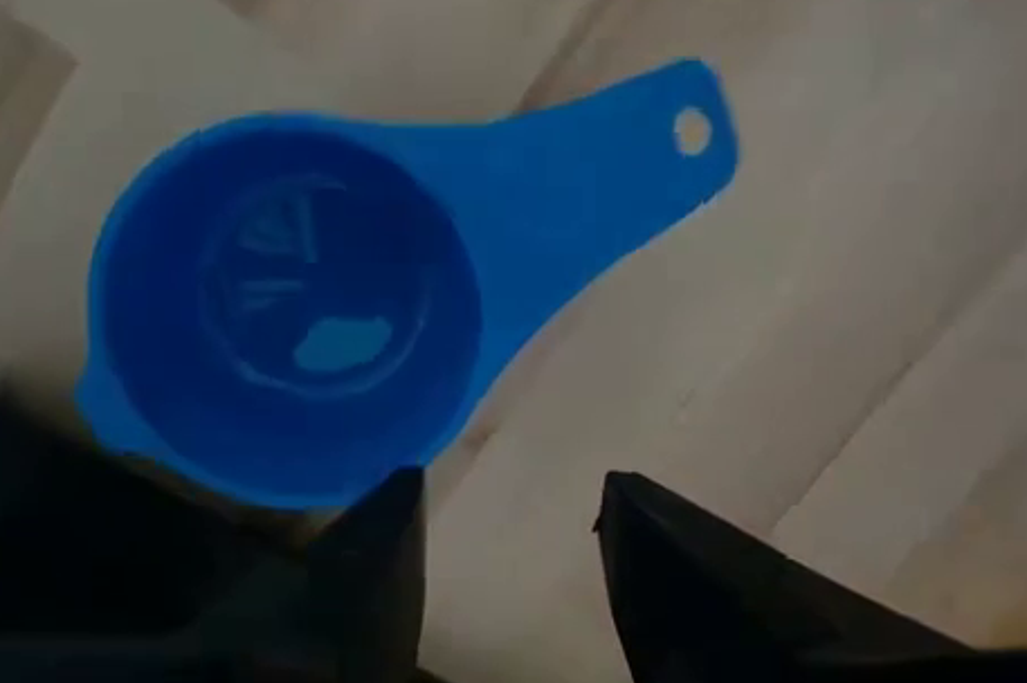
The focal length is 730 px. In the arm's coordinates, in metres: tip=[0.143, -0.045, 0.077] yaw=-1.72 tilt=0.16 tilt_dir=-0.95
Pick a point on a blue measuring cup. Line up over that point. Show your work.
Blue measuring cup: at (297, 304)
Spot straight below the gripper: (478, 410)
Gap right in the image ~ -0.042 m
Gap up in the image ~ 0.018 m
Image right, in the arm's axes = (cos(yaw), sin(yaw)) = (cos(-1.72), sin(-1.72)) = (-0.149, -0.989)
Image up, in the arm's axes = (-sin(yaw), cos(yaw)) = (0.989, -0.149)
Move = gap right * image right + gap up * image up = -0.042 * (-0.149, -0.989) + 0.018 * (0.989, -0.149) = (0.024, 0.039) m
New position = tip + move = (0.143, -0.045) + (0.024, 0.039) = (0.167, -0.006) m
Length of the move = sqrt(0.024**2 + 0.039**2) = 0.046 m
Already lined up (within 0.02 m)? 0.046 >= 0.02, so no
